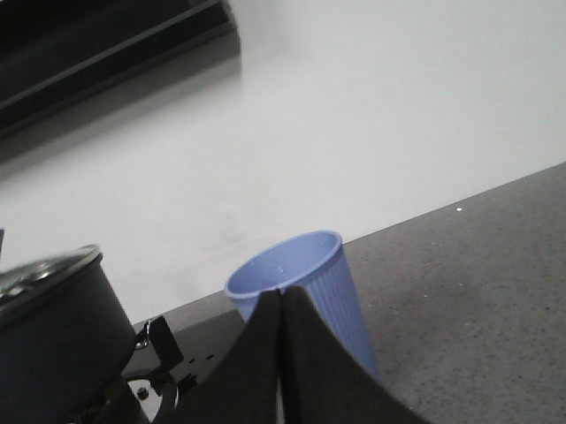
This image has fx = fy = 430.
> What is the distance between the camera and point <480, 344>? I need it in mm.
around 295 mm
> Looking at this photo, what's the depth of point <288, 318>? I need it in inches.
around 3.7 in
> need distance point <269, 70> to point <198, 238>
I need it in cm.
around 24.4 cm
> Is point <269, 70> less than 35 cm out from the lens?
no
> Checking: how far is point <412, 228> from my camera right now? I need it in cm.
around 53.5 cm
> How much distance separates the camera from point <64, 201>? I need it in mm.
around 596 mm
